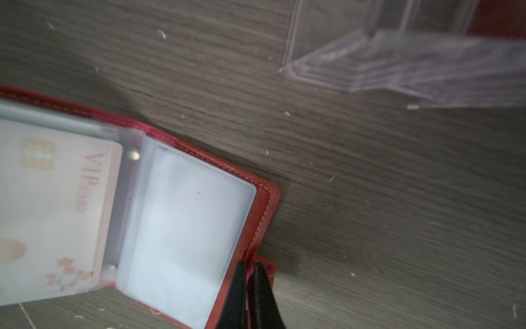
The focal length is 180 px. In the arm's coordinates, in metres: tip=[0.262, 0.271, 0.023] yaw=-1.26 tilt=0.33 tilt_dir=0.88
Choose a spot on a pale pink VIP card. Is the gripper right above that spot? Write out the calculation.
Pale pink VIP card: at (59, 168)
Spot straight below the gripper: (253, 258)
Error right in the image ≈ -0.076 m
Error up in the image ≈ 0.053 m
Image right, in the arm's axes = (cos(yaw), sin(yaw)) = (cos(-1.26), sin(-1.26)) = (0.306, -0.952)
Image up, in the arm's axes = (-sin(yaw), cos(yaw)) = (0.952, 0.306)
Move = error right * image right + error up * image up = -0.076 * (0.306, -0.952) + 0.053 * (0.952, 0.306) = (0.027, 0.089) m
New position = tip + move = (0.262, 0.271) + (0.027, 0.089) = (0.289, 0.360) m
Distance to move = sqrt(0.027^2 + 0.089^2) = 0.093 m
Lined up (within 0.02 m)? 0.093 >= 0.02, so no
